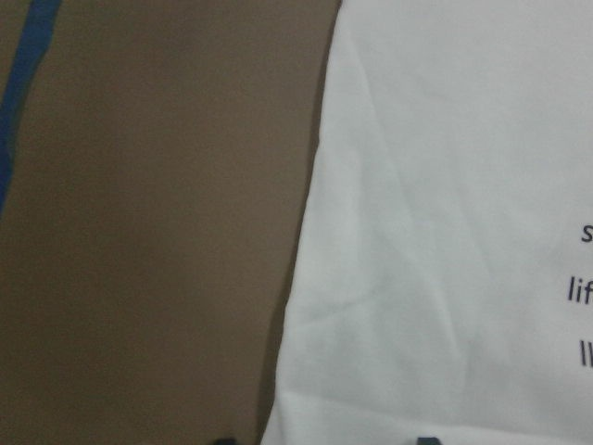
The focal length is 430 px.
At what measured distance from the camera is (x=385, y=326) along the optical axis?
15.0 centimetres

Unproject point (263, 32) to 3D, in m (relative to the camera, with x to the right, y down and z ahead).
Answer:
(-0.012, -0.069, 0.156)

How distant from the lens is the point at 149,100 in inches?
5.92

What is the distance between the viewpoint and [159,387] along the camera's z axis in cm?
14.4

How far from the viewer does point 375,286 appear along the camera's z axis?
15.1 centimetres

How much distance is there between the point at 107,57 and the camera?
0.15 m

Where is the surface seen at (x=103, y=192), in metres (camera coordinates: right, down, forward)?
(-0.066, -0.011, 0.147)

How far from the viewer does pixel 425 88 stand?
158 mm

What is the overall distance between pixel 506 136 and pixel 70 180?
156 millimetres

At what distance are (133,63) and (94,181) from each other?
43 millimetres

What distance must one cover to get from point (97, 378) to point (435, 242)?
12.4 centimetres

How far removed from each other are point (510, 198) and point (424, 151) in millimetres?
36

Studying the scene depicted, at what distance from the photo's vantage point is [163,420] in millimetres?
143

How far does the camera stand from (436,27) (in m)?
0.16

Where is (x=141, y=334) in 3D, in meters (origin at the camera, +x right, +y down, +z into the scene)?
(-0.052, 0.037, 0.145)

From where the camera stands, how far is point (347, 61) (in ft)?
0.51

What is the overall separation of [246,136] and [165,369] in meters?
0.08

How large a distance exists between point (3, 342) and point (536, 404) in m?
0.18
